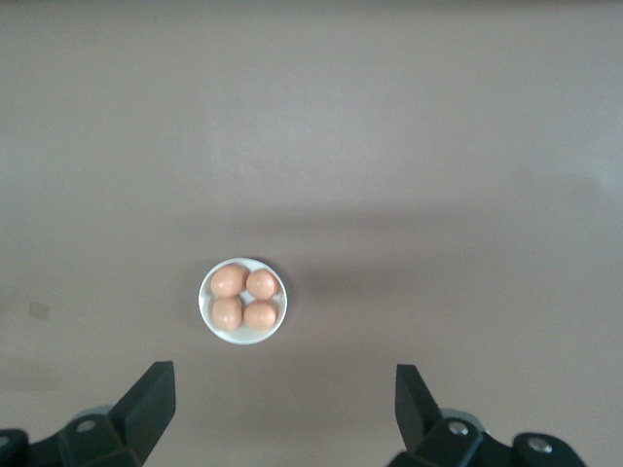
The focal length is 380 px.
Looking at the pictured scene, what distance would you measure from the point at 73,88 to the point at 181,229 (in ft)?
0.786

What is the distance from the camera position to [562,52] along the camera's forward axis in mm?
504

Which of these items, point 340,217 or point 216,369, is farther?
point 216,369

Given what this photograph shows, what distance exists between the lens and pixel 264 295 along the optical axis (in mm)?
507

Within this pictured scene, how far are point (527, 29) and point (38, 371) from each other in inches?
33.94

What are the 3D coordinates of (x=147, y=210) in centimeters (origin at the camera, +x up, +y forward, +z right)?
(3.5, 53.6, -23.7)

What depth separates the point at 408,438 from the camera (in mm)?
126

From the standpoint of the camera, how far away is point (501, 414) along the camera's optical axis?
586 millimetres

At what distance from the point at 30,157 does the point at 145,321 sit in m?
0.283

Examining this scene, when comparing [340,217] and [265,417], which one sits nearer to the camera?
[340,217]

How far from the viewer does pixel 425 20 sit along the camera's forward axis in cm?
49.8

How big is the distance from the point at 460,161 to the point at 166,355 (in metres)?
0.518

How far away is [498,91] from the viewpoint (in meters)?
0.512

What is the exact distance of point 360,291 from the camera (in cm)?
55.4

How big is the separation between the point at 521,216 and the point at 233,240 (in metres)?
0.416

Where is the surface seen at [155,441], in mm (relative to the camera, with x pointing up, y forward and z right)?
(-71, 129, -55)

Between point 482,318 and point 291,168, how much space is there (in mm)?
359

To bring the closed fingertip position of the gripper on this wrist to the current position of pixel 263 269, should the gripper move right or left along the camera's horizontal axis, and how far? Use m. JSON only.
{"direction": "left", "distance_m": 0.058}

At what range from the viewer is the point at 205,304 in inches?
20.46

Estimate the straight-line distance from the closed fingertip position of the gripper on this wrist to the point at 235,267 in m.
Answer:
0.363

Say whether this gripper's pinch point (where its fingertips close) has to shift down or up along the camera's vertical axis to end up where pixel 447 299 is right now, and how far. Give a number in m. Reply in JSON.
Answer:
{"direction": "down", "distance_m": 0.035}

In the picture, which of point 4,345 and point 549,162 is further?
point 4,345

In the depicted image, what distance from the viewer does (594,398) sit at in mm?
582

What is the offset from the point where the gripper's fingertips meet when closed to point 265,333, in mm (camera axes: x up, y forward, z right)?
(-76, 357, -56)

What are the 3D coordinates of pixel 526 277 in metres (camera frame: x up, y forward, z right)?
(-0.063, 0.552, 0.313)
